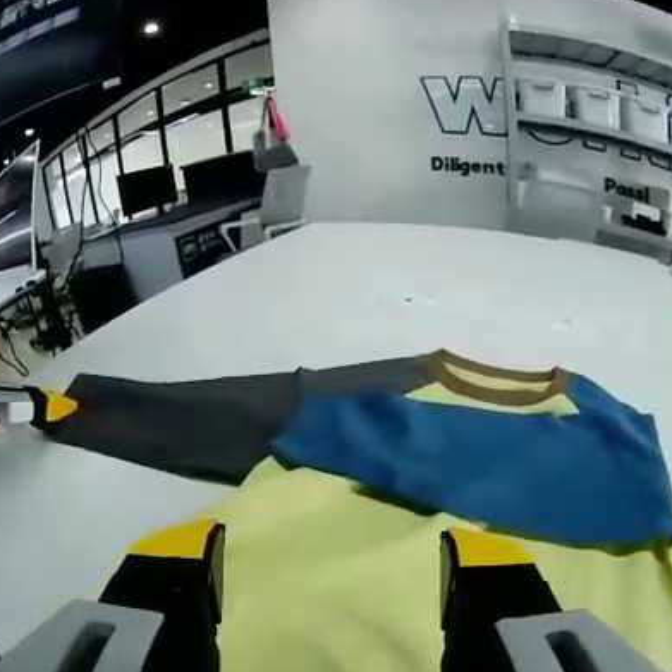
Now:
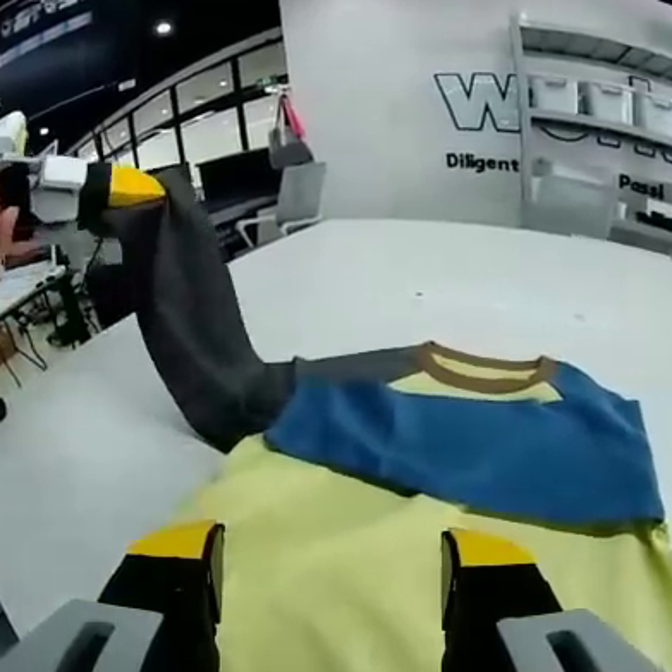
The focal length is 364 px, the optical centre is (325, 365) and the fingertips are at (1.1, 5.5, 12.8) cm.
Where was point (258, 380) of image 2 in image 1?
[261, 390]
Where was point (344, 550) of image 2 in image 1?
[357, 569]
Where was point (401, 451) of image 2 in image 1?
[418, 465]
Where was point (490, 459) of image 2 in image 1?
[509, 474]
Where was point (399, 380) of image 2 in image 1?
[413, 391]
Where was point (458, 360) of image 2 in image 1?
[471, 370]
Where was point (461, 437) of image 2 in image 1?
[479, 450]
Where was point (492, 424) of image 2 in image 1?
[510, 438]
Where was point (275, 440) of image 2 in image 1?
[284, 452]
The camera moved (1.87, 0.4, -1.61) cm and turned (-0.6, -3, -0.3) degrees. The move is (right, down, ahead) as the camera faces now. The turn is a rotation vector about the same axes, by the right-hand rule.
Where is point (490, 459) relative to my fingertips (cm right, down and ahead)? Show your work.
In image 1: (509, 474)
Lens distortion: too large to triangulate
Depth by eye ≈ 23.0 cm
Right of the camera ≈ 11.6 cm
Down from the camera ≈ 6.6 cm
From the fingertips = (right, down, depth) - fingertips = (11.6, 6.6, 23.0) - (1.1, 5.5, 12.8) = (10.5, 1.1, 10.2) cm
Would the fingertips close on that exact spot? no
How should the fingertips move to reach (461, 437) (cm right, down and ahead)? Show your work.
In image 1: (479, 450)
Lens distortion: too large to triangulate
Depth by eye ≈ 25.2 cm
Right of the camera ≈ 10.0 cm
Down from the camera ≈ 5.3 cm
From the fingertips = (right, down, depth) - fingertips = (10.0, 5.3, 25.2) - (1.1, 5.5, 12.8) = (8.9, -0.2, 12.4) cm
Would the fingertips close on that exact spot? no
